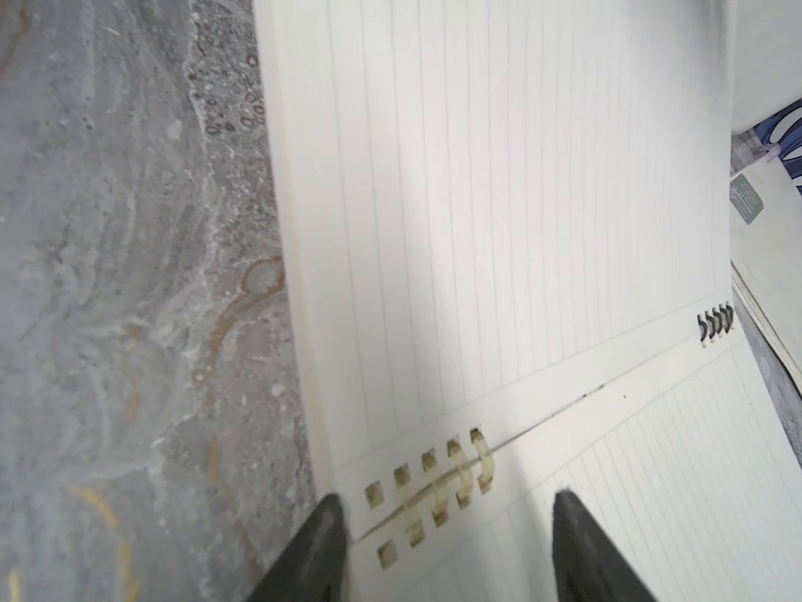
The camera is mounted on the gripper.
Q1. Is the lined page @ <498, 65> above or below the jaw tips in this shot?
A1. above

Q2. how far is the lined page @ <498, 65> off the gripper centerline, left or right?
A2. 12 mm right

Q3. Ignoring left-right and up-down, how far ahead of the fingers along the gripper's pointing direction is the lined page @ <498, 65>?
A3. 82 mm

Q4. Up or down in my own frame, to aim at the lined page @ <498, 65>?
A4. up

